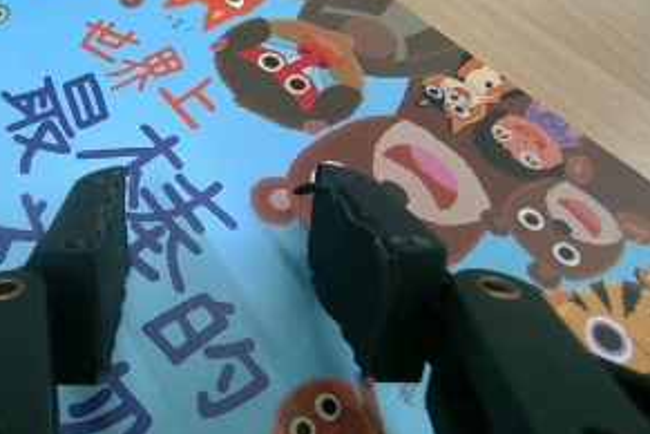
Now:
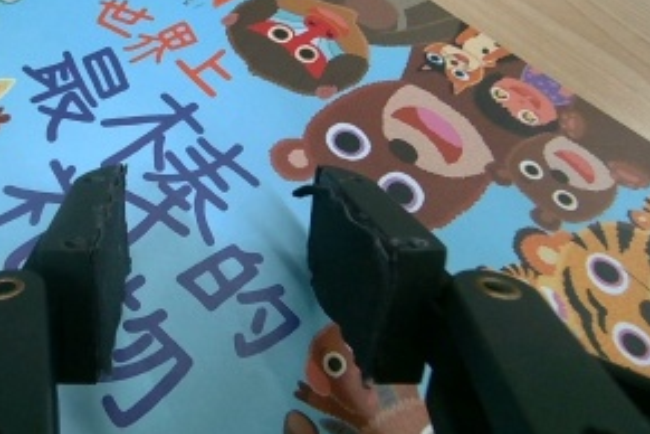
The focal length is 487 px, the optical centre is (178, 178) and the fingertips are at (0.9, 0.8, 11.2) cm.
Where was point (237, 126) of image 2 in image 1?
[219, 162]
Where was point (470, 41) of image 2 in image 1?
[473, 73]
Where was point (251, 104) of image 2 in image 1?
[235, 137]
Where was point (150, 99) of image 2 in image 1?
[130, 130]
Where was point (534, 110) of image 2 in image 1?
[539, 152]
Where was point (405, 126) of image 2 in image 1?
[397, 166]
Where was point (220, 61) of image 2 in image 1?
[205, 90]
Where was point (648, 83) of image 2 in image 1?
out of view
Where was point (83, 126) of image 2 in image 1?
[58, 158]
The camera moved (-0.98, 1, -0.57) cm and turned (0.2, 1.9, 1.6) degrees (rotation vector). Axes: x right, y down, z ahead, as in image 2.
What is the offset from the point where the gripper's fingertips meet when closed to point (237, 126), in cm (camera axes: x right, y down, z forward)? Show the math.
In image 1: (219, 162)
Lens distortion: small
Corrected for the turn = (219, 162) rotated by (-0.2, -1.9, -1.6) degrees = (202, 163)
Parallax in y = 163 - 126 = 37 px
Pixels from centre = 163 - 178 = -15 px
Depth = (focal length × move down - pixels from centre × move ahead) / parallax = (487 × 1 - (-15) × (-0.57)) / 37 = (487 - 8.55) / 37 = 478.45 / 37 = 12.9 cm
Right of the camera = (x - centre x) × depth / focal length = (237 - 178) × 12.9 / 487 = 1.6 cm
Down from the camera = (y - centre y) × depth / focal length = (126 - 178) × 12.9 / 487 = -1.4 cm
Offset = (right, down, depth) - fingertips = (1.6, -1.4, 12.9) - (0.9, 0.8, 11.2) = (0.7, -2.2, 1.7) cm
Between the fingers? no
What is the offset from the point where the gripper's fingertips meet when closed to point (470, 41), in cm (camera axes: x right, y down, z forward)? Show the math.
In image 1: (473, 73)
Lens distortion: small
Corrected for the turn = (473, 73) rotated by (-0.2, -1.9, -1.6) degrees = (448, 69)
Parallax in y = 69 - 41 = 28 px
Pixels from centre = 69 - 178 = -109 px
Depth = (focal length × move down - pixels from centre × move ahead) / parallax = (487 × 1 - (-109) × (-0.57)) / 28 = (487 - 62.13) / 28 = 424.87 / 28 = 15.2 cm
Right of the camera = (x - centre x) × depth / focal length = (470 - 178) × 15.2 / 487 = 9.1 cm
Down from the camera = (y - centre y) × depth / focal length = (41 - 178) × 15.2 / 487 = -4.3 cm
Offset = (right, down, depth) - fingertips = (9.1, -4.3, 15.2) - (0.9, 0.8, 11.2) = (8.2, -5.1, 4.0) cm
Between the fingers? no
